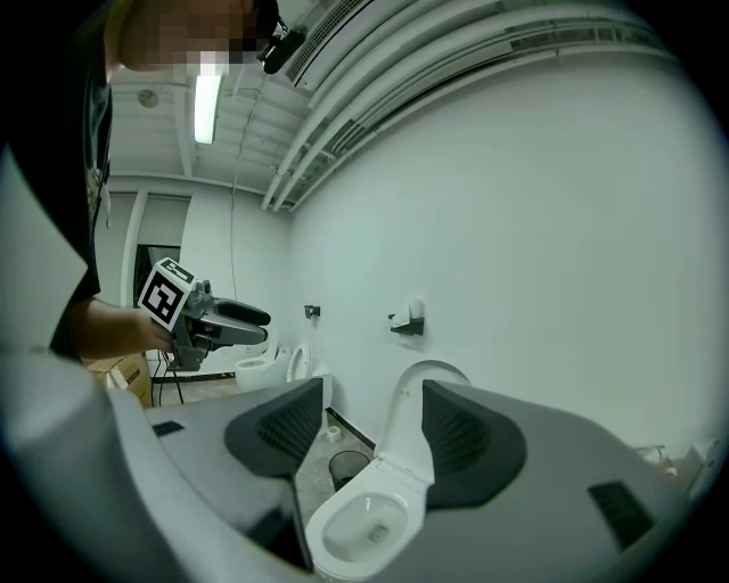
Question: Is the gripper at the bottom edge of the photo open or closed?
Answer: The gripper is open.

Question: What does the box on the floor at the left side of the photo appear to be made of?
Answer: It appears to be made of cardboard.

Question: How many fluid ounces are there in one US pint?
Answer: 16 fluid ounces

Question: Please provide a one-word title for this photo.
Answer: Toilets

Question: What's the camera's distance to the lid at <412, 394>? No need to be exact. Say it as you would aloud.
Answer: sixty-five centimetres

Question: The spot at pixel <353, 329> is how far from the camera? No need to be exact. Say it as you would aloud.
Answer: one hundred thirty centimetres

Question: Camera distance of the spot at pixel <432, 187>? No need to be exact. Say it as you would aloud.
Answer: eighty-three centimetres

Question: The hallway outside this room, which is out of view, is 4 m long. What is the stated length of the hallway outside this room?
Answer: 4 m

